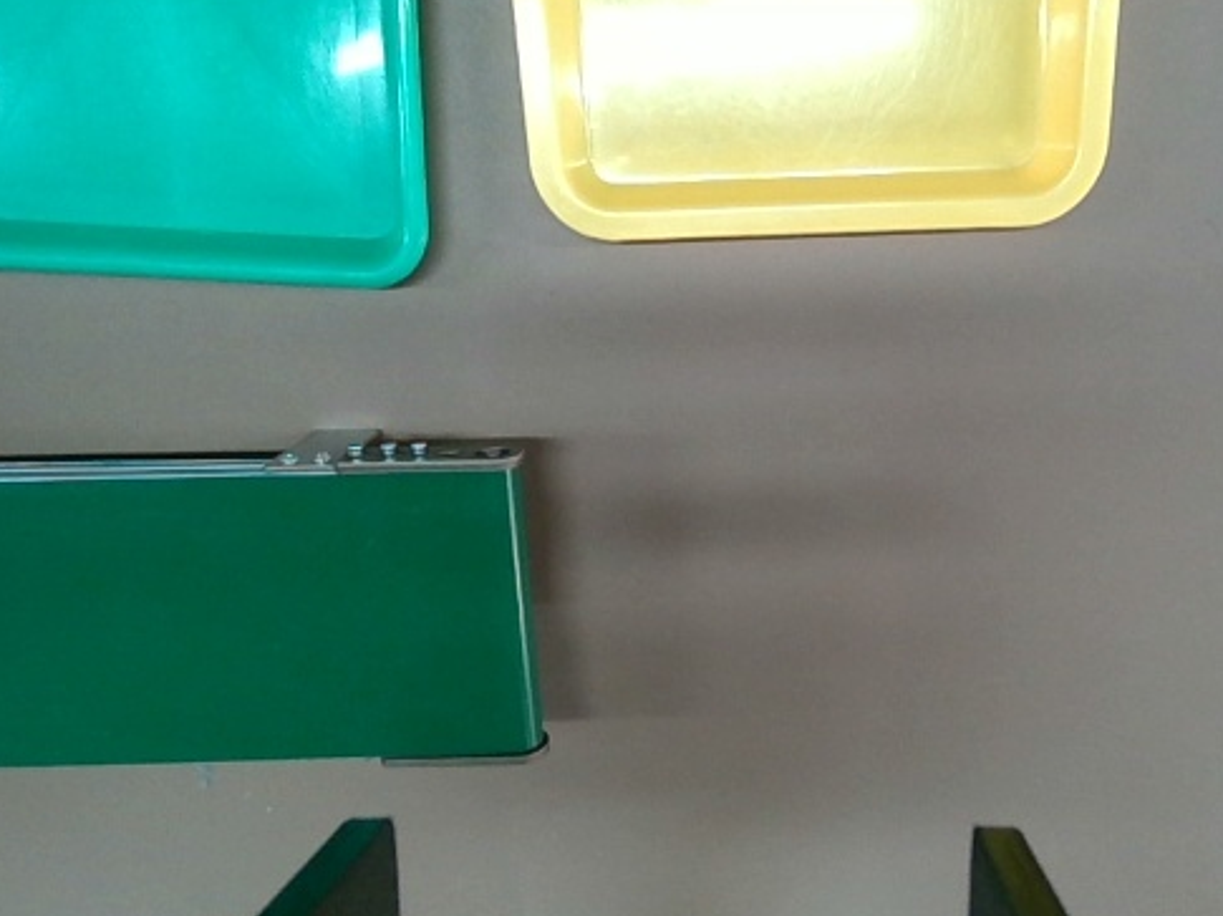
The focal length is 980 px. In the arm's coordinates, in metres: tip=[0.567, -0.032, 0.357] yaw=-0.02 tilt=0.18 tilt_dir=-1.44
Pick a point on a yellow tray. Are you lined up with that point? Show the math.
Yellow tray: at (815, 59)
Going straight down, the gripper lands at: (709, 407)
Offset right in the picture ≈ 0.053 m
Offset up in the picture ≈ 0.166 m
Picture right, in the arm's axes = (cos(yaw), sin(yaw)) = (cos(-0.02), sin(-0.02)) = (1.000, -0.020)
Picture up, in the arm's axes = (-sin(yaw), cos(yaw)) = (0.020, 1.000)
Move = offset right · picture right + offset up · picture up = 0.053 · (1.000, -0.020) + 0.166 · (0.020, 1.000) = (0.056, 0.165) m
New position = tip + move = (0.567, -0.032) + (0.056, 0.165) = (0.623, 0.133) m
Distance to move = √(0.056² + 0.165²) = 0.174 m
Lined up (within 0.02 m)? 0.174 ≥ 0.02, so no
